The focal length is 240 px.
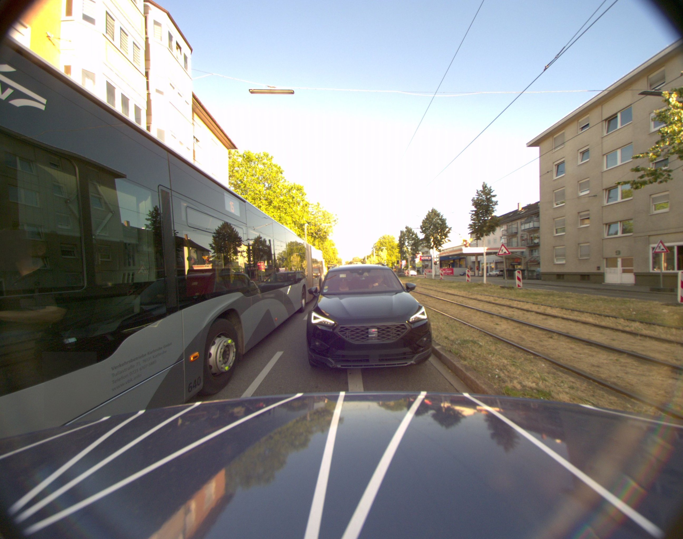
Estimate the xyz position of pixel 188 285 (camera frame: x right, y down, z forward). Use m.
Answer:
(-1.95, 0.17, 3.04)

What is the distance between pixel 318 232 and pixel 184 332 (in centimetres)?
5301

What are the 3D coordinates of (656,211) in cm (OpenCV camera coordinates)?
(2074, -403, 1587)

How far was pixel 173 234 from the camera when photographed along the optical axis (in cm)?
238

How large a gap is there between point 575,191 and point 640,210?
538cm

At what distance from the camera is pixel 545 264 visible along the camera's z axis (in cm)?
2426

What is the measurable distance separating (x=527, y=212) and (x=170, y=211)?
6019 centimetres

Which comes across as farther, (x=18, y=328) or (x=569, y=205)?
(x=569, y=205)

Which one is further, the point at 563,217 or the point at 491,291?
the point at 563,217

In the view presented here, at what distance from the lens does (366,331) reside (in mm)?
3046

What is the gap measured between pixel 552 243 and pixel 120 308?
31.0 m

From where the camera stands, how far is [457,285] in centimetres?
1935

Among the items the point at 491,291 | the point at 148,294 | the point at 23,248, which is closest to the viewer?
the point at 23,248

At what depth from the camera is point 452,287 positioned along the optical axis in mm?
18838

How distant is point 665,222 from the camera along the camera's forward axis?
15.2 metres

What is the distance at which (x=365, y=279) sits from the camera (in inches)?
182

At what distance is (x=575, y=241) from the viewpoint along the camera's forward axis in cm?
2107

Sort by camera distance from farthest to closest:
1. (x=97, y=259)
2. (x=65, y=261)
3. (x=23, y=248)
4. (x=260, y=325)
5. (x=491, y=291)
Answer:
(x=491, y=291) > (x=260, y=325) > (x=97, y=259) > (x=65, y=261) > (x=23, y=248)

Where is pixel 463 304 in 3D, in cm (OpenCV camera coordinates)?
(529, 141, 1055)

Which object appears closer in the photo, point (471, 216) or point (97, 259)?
point (97, 259)

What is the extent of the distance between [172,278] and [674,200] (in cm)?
2578

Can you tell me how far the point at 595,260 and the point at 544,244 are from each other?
5.14 m

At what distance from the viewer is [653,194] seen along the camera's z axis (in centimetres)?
1586
